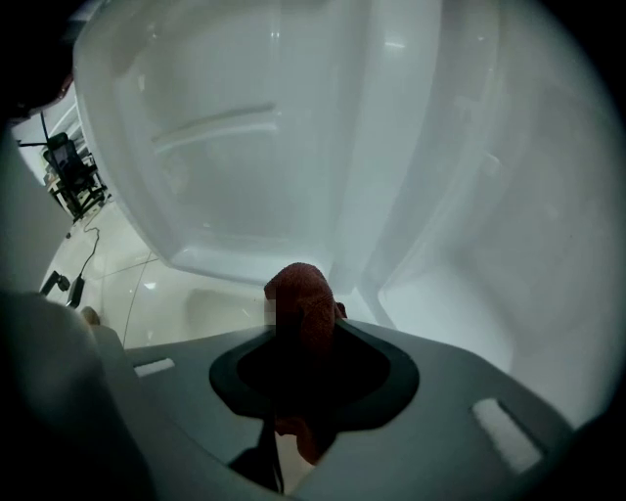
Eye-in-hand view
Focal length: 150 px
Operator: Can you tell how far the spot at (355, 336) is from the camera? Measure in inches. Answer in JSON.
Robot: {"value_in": 2.8}
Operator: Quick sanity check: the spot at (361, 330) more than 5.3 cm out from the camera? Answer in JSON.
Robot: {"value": true}
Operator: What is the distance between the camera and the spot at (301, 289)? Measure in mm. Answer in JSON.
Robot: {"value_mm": 99}
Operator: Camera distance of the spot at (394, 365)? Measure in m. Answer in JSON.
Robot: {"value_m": 0.047}
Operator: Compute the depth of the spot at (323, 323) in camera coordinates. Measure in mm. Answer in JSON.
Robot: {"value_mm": 88}
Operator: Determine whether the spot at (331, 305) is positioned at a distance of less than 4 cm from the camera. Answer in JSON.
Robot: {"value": false}
